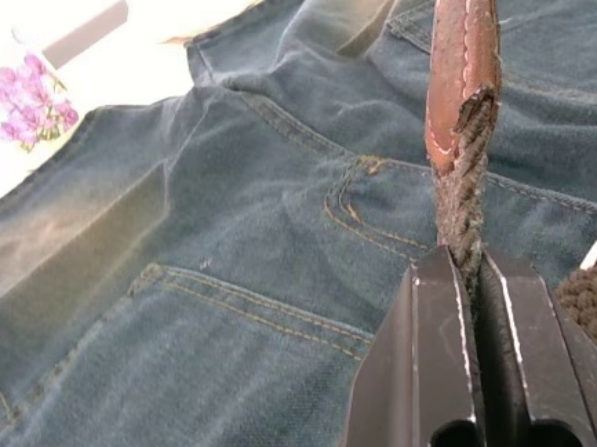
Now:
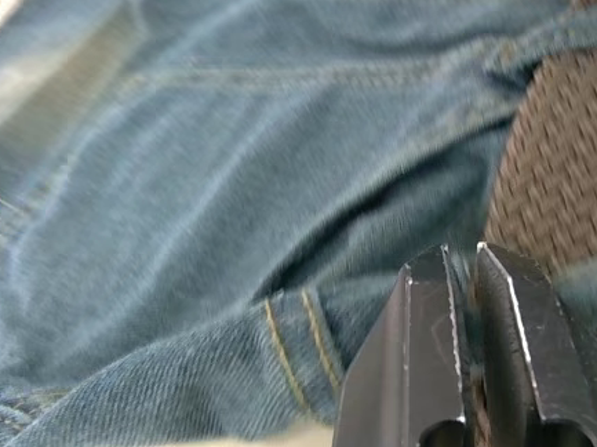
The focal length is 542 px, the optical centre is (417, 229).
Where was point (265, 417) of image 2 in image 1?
out of view
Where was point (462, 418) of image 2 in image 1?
on the gripper
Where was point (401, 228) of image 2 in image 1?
out of view
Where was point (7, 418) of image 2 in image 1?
out of view
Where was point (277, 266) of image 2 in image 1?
out of view
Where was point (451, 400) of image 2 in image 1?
on the gripper
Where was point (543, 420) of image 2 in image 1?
on the gripper
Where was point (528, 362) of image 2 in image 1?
on the gripper
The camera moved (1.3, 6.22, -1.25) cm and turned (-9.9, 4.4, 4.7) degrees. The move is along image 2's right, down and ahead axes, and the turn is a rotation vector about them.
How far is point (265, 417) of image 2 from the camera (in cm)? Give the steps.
In image 1: out of view, so can't triangulate
Depth by eye ≈ 11.0 cm
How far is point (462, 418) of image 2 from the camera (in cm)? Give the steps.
In image 1: it moves with the camera, so can't triangulate
Depth by eye ≈ 5.9 cm
